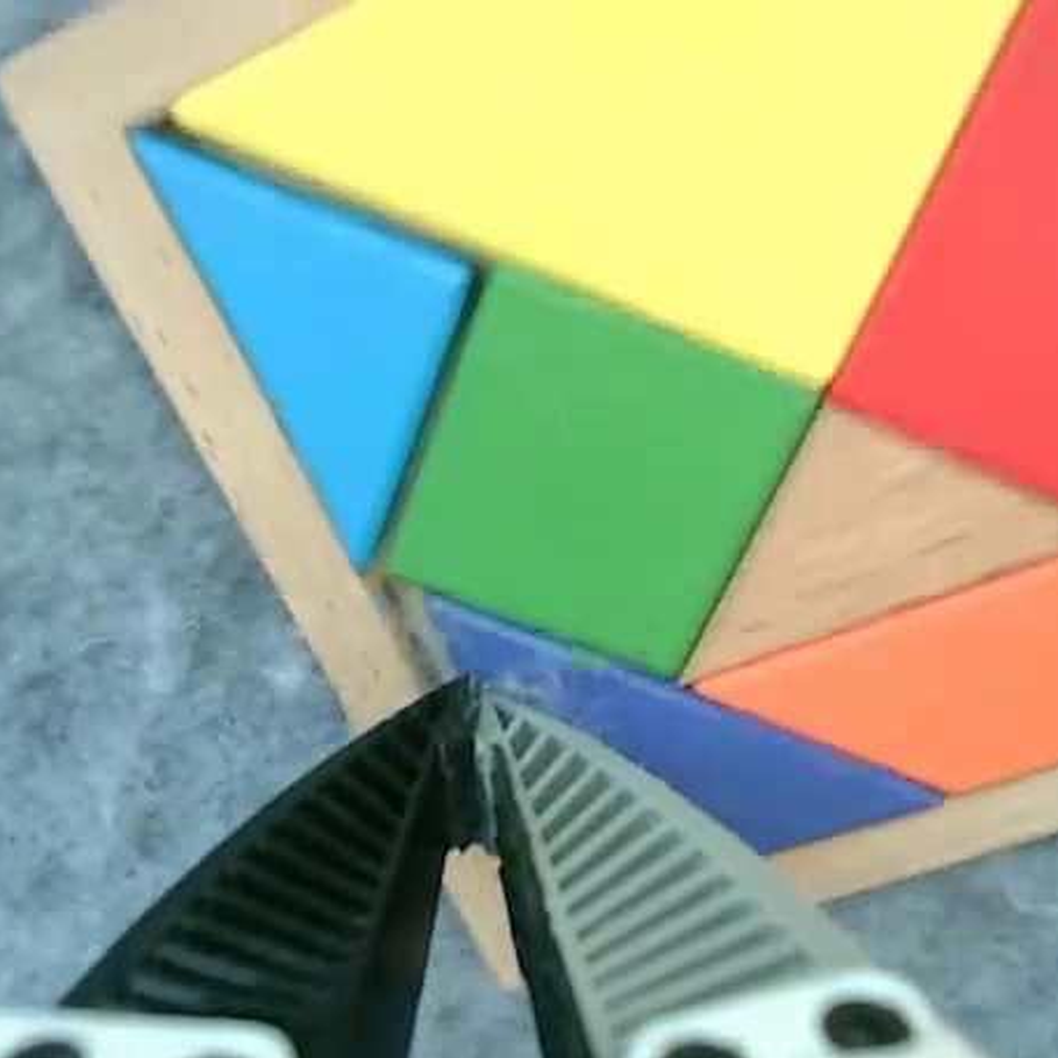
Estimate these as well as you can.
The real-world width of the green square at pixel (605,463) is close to 36 millimetres.
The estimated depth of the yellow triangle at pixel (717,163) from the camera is 100 millimetres.
